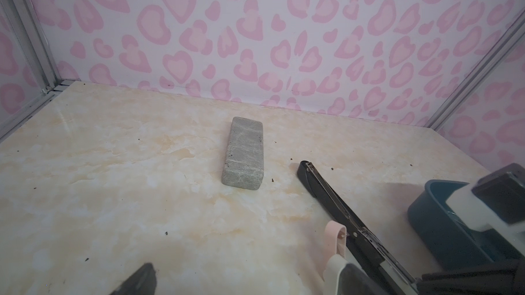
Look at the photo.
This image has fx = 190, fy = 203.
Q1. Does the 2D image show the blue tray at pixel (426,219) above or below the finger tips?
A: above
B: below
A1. A

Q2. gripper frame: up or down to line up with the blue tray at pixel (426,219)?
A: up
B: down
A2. B

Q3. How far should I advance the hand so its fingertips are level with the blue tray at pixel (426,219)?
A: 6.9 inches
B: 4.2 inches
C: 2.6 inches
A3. A

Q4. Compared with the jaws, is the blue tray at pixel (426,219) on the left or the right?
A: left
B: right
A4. B

